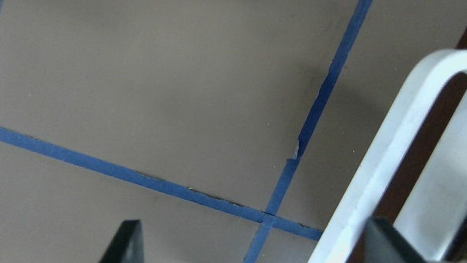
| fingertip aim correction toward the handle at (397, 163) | 5.3 centimeters to the right; 3.4 centimeters up |
